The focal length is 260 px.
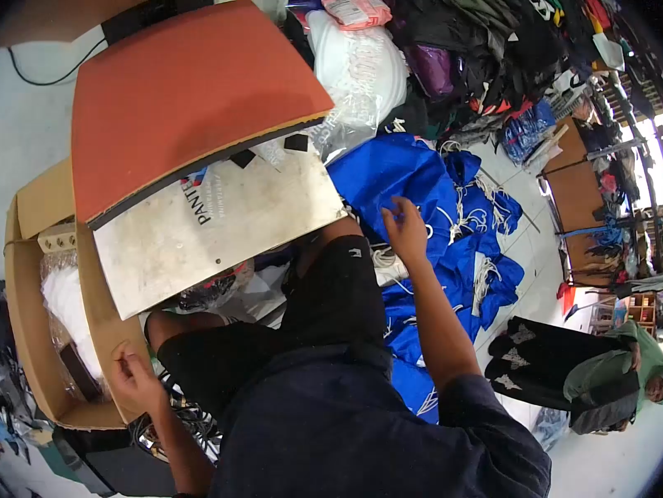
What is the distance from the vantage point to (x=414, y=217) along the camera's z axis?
1.582ft

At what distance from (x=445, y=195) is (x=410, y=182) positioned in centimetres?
13.9

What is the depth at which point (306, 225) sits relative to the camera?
1.460ft

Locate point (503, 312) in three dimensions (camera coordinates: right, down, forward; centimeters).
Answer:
(117.6, 41.3, 140.9)

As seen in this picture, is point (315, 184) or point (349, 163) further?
point (349, 163)

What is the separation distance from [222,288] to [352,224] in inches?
15.24

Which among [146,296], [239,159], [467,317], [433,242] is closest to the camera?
[146,296]

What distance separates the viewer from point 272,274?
38.91 inches

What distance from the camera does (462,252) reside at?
1.14 meters

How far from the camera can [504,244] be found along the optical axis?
1.49 m

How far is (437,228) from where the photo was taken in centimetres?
65.4

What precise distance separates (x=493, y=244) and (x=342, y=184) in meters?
1.26

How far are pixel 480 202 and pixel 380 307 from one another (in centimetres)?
109.8

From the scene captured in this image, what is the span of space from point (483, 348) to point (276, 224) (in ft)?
5.04

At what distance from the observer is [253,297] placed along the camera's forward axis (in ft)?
3.33

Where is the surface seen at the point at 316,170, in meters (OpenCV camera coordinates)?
(-0.027, -0.145, 0.461)

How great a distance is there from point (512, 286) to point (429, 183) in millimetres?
1338

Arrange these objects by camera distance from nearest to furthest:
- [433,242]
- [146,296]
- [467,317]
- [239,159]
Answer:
[146,296] → [239,159] → [433,242] → [467,317]

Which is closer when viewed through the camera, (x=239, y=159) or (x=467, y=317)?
(x=239, y=159)

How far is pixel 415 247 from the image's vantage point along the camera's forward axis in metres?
0.45

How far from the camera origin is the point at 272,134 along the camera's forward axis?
1.035 ft

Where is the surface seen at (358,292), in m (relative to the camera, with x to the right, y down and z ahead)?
(0.056, 0.089, 0.520)
